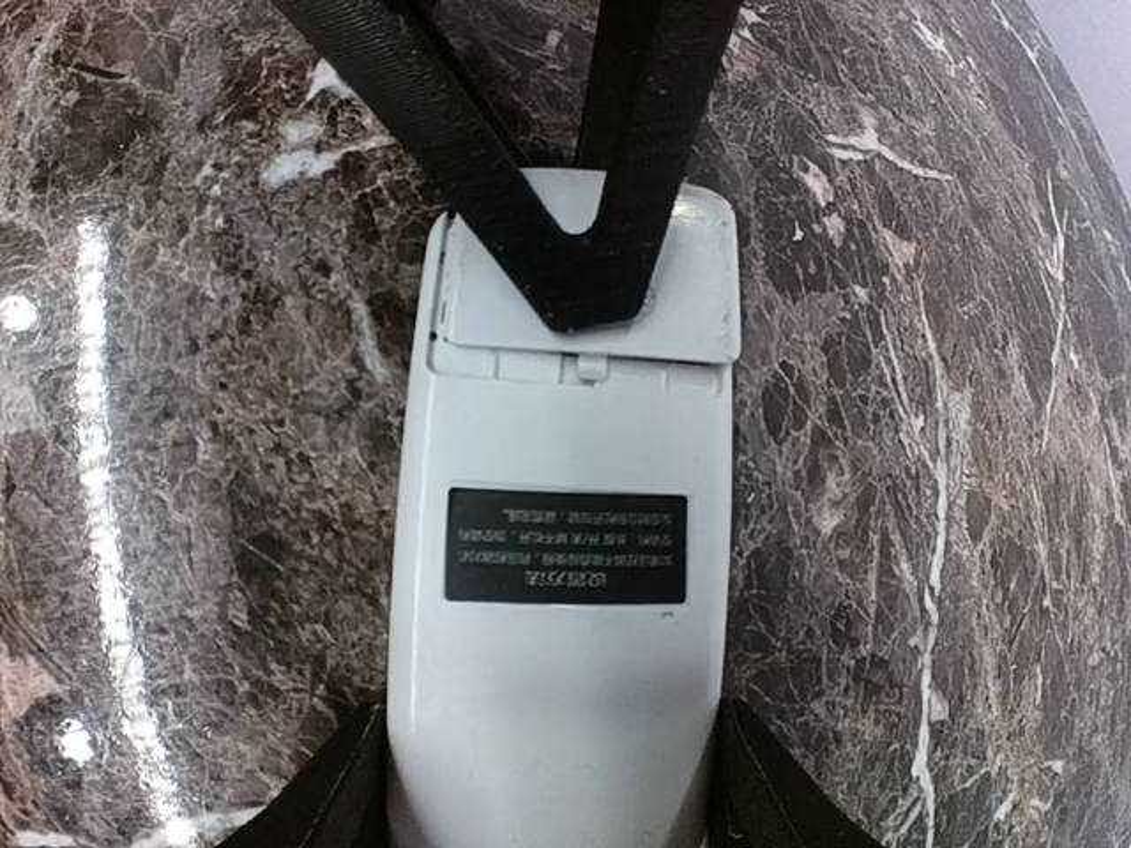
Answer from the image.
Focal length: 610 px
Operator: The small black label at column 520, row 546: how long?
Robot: ~36 millimetres.
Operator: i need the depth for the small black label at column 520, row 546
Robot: ~88 millimetres.
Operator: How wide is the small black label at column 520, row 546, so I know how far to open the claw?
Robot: ~16 millimetres.
